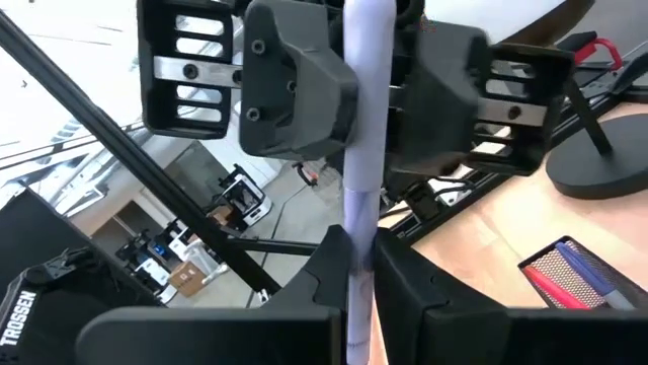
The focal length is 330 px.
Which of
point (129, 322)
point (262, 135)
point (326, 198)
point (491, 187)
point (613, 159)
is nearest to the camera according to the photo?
point (129, 322)

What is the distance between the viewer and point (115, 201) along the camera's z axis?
15.702ft

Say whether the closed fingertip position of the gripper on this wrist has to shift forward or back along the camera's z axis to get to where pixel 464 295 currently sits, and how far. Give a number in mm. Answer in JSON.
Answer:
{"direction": "back", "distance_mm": 48}

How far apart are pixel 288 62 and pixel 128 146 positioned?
565mm

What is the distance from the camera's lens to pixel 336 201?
3660mm

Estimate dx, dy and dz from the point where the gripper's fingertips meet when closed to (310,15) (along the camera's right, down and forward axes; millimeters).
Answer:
(-16, -78, 6)

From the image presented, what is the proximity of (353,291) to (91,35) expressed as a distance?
4.370 m

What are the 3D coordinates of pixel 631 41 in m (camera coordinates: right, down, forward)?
(2.151, -1.008, 2.287)

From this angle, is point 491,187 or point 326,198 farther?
point 326,198

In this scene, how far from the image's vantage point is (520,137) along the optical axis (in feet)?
0.521

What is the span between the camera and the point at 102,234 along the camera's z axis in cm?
478.2

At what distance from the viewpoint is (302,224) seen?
12.615 ft

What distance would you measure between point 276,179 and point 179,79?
565.3cm

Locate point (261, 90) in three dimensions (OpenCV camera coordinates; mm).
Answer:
(-26, -38, 131)

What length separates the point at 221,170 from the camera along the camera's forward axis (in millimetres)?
5498

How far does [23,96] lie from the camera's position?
320.2 cm

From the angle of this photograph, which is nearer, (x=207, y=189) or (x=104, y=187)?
(x=104, y=187)

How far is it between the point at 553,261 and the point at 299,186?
5.005 m

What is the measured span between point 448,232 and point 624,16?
331.7 centimetres

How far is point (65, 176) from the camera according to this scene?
4515 millimetres

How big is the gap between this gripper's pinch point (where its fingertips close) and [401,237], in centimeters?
56.0

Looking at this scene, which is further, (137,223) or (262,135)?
(137,223)

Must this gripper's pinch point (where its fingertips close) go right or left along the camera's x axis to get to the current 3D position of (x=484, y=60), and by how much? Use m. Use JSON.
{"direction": "right", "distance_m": 0.051}

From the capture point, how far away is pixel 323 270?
0.238ft

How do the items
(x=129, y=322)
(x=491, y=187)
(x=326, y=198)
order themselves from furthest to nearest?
1. (x=326, y=198)
2. (x=491, y=187)
3. (x=129, y=322)

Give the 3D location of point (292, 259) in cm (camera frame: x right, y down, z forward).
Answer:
(-33.6, 75.2, 331.2)

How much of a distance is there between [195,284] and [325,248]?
505.6cm
